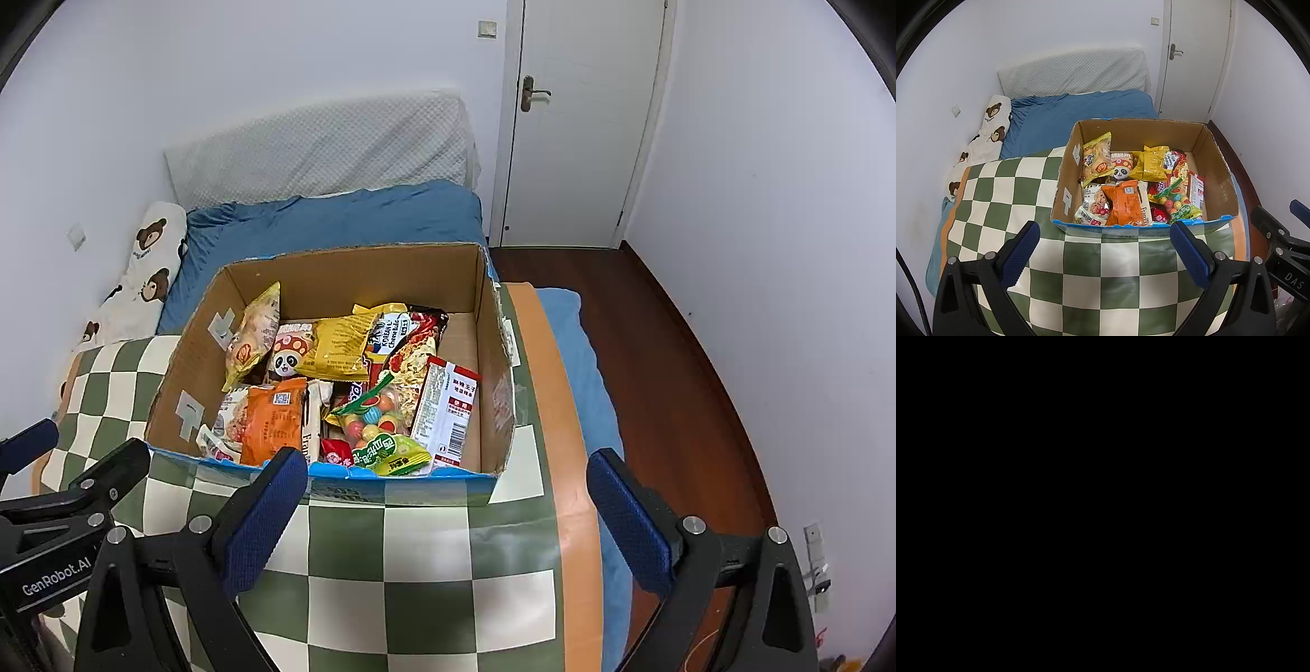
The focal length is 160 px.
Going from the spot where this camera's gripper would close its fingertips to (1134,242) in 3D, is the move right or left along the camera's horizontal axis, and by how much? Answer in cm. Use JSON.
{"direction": "right", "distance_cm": 6.7}

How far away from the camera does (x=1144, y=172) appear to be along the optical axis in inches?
12.30

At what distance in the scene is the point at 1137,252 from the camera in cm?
28.1

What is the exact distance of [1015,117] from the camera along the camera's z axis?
116.3 centimetres

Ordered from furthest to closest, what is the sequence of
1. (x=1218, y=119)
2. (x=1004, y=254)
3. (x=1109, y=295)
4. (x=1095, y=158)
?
(x=1218, y=119)
(x=1095, y=158)
(x=1109, y=295)
(x=1004, y=254)

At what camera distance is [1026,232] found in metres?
0.09

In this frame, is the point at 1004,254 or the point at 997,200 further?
the point at 997,200

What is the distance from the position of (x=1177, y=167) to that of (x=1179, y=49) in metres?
1.47

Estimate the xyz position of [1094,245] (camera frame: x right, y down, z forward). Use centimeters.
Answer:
(-1.4, 14.3, 29.7)

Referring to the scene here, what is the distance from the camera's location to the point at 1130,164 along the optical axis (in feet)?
1.14

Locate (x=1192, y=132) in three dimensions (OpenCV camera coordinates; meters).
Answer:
(0.229, -0.102, 0.346)

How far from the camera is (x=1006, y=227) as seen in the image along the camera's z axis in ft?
1.02

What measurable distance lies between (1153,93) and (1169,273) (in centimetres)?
169.2

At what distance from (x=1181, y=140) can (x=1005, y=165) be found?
0.48 m

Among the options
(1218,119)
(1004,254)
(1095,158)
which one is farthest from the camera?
(1218,119)

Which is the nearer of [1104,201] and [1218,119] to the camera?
[1104,201]

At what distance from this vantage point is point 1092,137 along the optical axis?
39.0 centimetres

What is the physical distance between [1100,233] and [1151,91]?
65.01 inches

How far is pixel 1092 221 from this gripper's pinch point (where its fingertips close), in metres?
0.16

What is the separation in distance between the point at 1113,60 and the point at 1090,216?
1.40 m

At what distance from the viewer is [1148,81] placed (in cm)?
134.9

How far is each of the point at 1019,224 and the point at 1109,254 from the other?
0.21 meters

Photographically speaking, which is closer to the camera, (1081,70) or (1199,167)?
(1199,167)

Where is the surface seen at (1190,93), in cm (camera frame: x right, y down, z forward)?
(101.5, -91.2, 145.2)

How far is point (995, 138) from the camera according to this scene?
94.6 cm

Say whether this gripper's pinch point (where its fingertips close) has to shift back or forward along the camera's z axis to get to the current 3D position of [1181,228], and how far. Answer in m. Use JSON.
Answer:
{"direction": "back", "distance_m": 0.041}

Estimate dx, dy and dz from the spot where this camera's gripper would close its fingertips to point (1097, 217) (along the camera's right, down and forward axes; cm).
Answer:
(-0.7, 4.5, 15.1)
